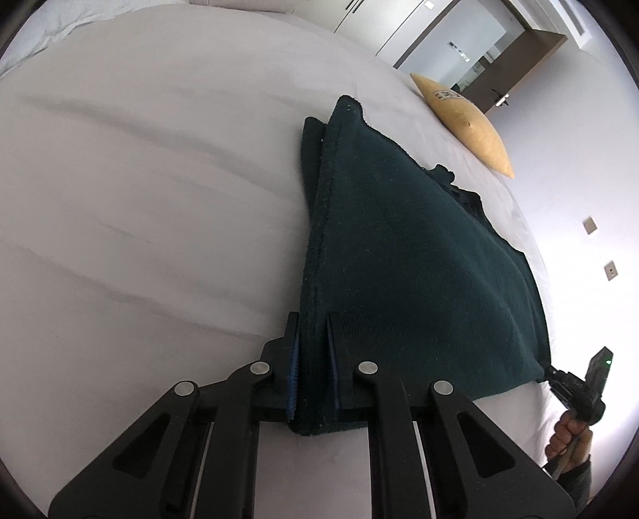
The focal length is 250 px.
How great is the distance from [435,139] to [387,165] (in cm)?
38.1

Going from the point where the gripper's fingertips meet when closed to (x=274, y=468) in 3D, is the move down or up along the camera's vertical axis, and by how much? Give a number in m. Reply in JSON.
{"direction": "down", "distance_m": 0.074}

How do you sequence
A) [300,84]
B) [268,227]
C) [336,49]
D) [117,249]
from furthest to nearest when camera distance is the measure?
[336,49]
[300,84]
[268,227]
[117,249]

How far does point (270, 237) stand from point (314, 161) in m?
0.088

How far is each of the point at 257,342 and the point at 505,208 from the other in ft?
2.650

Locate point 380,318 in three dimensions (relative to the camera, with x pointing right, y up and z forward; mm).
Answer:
(41, -37, 142)

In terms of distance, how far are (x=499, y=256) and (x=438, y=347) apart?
0.788ft

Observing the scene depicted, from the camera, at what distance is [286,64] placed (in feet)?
0.990

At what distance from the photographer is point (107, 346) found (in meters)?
0.082

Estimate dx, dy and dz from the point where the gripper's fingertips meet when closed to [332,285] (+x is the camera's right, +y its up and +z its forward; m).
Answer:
(0.012, 0.019, 0.005)

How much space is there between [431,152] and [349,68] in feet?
0.954

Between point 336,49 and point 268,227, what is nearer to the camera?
point 268,227

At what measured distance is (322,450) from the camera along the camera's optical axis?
4.25 inches

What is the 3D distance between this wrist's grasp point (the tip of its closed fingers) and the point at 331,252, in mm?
43

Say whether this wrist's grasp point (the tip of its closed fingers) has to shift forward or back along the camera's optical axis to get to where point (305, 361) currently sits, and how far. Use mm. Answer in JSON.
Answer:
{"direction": "back", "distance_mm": 28}

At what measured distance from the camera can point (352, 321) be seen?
13.2cm

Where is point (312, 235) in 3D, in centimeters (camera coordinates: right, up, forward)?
(0.1, 1.3, 15.0)

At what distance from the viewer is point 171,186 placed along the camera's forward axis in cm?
13.7

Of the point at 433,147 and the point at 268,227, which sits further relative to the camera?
the point at 433,147

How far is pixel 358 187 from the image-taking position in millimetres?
190

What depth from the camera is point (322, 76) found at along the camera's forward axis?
0.338 meters

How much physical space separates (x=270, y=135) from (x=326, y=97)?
16.4 cm

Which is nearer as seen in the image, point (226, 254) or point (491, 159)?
point (226, 254)

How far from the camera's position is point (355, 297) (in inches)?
5.49

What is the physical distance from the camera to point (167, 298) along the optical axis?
0.109 metres

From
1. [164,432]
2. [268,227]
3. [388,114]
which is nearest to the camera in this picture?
[164,432]

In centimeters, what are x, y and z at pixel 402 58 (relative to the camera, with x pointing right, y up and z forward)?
(118.9, 259.2, 226.1)
